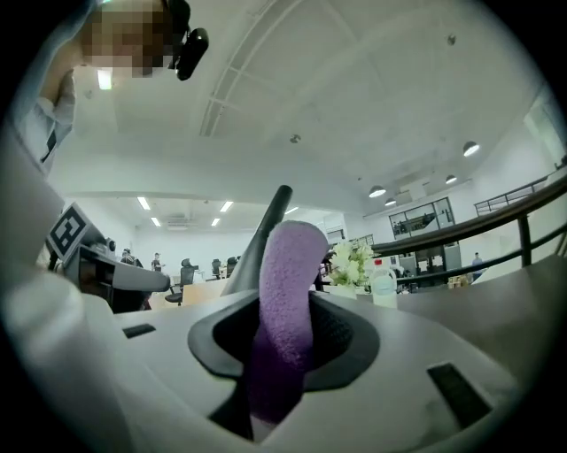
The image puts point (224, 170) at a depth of two hundred thirty-five centimetres.
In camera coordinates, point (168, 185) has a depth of one hundred seventy-four centimetres.
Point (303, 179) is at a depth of three hundred fifty-four centimetres.
